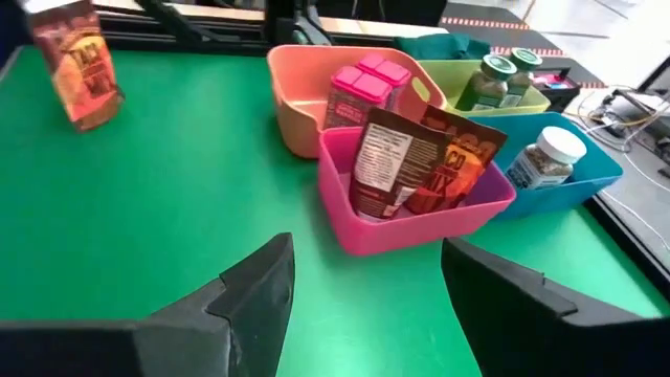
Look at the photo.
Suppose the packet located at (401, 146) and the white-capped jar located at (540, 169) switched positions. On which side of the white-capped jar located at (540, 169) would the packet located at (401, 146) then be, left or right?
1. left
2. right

2.

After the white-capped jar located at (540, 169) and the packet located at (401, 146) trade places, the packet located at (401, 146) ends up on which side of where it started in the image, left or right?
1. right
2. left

1.

